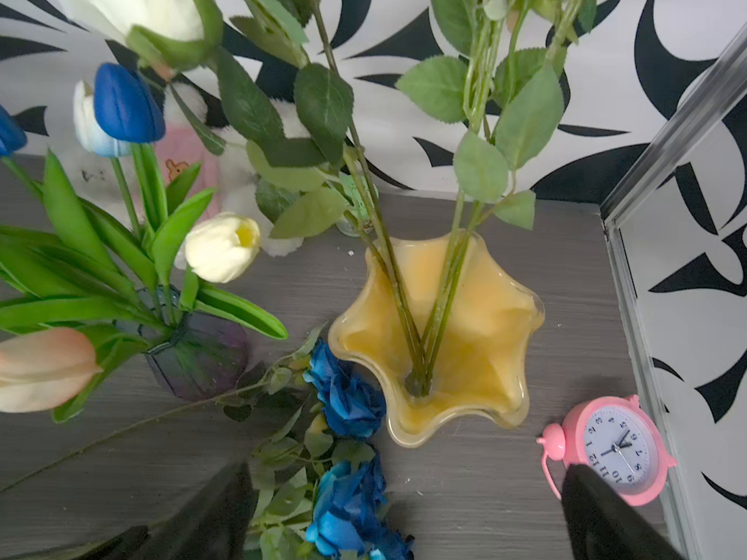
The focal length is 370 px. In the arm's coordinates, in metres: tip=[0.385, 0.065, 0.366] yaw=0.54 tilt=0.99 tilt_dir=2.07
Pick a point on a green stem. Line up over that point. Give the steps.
Green stem: at (136, 227)
Where the gripper would land: (405, 494)
Offset right in the image ≈ -0.218 m
Offset up in the image ≈ 0.164 m
Image right, in the arm's axes = (cos(yaw), sin(yaw)) = (cos(0.54), sin(0.54)) = (0.858, 0.514)
Image up, in the arm's axes = (-sin(yaw), cos(yaw)) = (-0.514, 0.858)
Move = offset right × image right + offset up × image up = -0.218 × (0.858, 0.514) + 0.164 × (-0.514, 0.858) = (-0.271, 0.029) m
Goal = tip + move = (0.385, 0.065) + (-0.271, 0.029) = (0.114, 0.094) m
Length of the move = √((-0.271)² + 0.029²) = 0.273 m
Lined up before moving (within 0.02 m)? 0.273 ≥ 0.02, so no
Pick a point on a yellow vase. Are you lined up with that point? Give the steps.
Yellow vase: at (496, 314)
Where the gripper would land: (405, 494)
Offset right in the image ≈ 0.062 m
Offset up in the image ≈ 0.112 m
Image right, in the arm's axes = (cos(yaw), sin(yaw)) = (cos(0.54), sin(0.54)) = (0.858, 0.514)
Image up, in the arm's axes = (-sin(yaw), cos(yaw)) = (-0.514, 0.858)
Move = offset right × image right + offset up × image up = 0.062 × (0.858, 0.514) + 0.112 × (-0.514, 0.858) = (-0.004, 0.128) m
Goal = tip + move = (0.385, 0.065) + (-0.004, 0.128) = (0.381, 0.193) m
Length of the move = √((-0.004)² + 0.128²) = 0.128 m
Lined up (within 0.02 m)? 0.128 ≥ 0.02, so no
